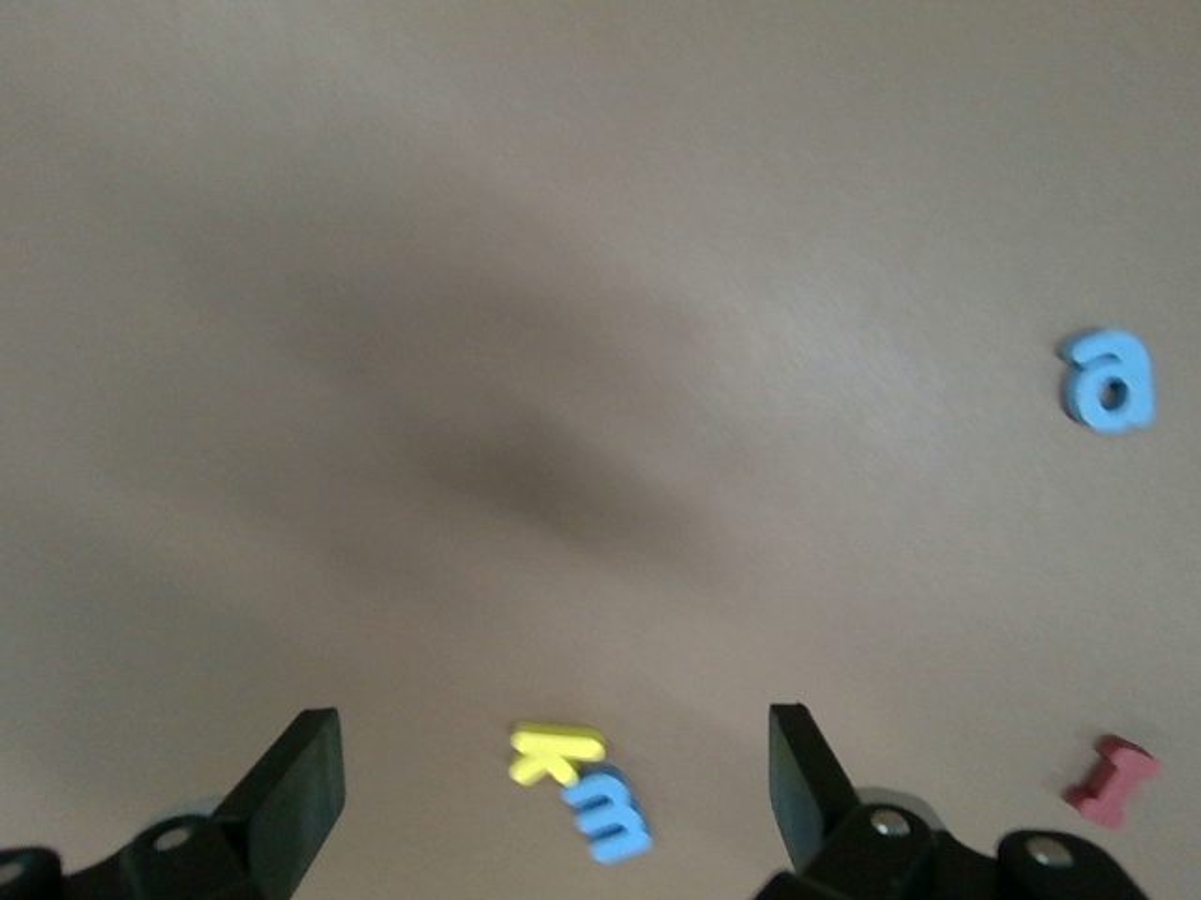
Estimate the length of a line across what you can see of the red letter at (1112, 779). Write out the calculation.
Real span ≈ 3.4 cm
Endpoints: (1087, 818), (1136, 745)
Span in pixels = sqrt((1136 - 1087)^2 + (818 - 745)^2) = 88 px
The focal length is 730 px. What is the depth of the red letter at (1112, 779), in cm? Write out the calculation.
Depth = focal length * real span / span in pixels = 730 * 3.4 / 88 = 28.2 cm
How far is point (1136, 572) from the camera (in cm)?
25.6
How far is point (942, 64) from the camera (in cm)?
22.9
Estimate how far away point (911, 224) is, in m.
0.238
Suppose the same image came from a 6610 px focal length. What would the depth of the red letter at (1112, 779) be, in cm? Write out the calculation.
Depth = focal length * real span / span in pixels = 6610 * 3.4 / 88 = 255.4 cm
